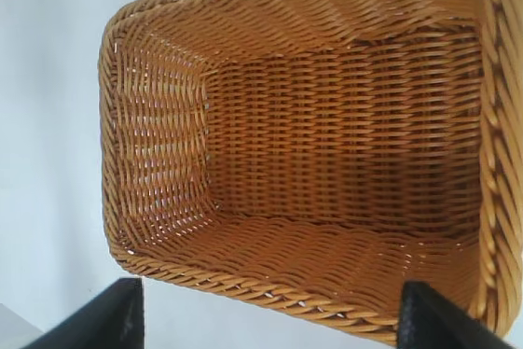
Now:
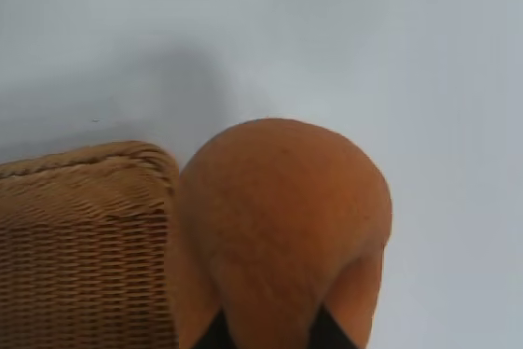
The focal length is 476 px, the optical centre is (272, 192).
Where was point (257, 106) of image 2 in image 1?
out of view
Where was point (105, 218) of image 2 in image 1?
[355, 43]
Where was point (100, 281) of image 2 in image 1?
[344, 119]
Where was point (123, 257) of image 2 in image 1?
[374, 90]
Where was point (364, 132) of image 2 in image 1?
out of view
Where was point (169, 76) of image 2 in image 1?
out of view
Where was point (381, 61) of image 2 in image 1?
out of view
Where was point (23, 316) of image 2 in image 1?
[260, 154]
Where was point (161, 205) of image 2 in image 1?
[433, 20]
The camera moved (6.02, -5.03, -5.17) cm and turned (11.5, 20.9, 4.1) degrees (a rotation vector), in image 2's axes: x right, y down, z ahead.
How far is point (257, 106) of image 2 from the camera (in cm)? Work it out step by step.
In image 1: out of view, so can't triangulate
Depth by eye ≈ 32.6 cm
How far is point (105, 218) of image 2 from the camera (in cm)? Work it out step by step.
In image 1: (355, 43)
Lens distortion: small
With the camera's turn undone = (355, 43) rotated by (-11.5, -20.9, -4.1) degrees = (172, 144)
Parallax in y = 144 - 218 = -74 px
Pixels from centre = 144 - 192 = -48 px
Depth = (focal length · move down - pixels from centre · move ahead) / parallax = (476 · (-5.03) - (-48) · (-5.17)) / (-74) = (-2394.28 - 248.16) / (-74) = -2642.44 / (-74) = 35.7 cm
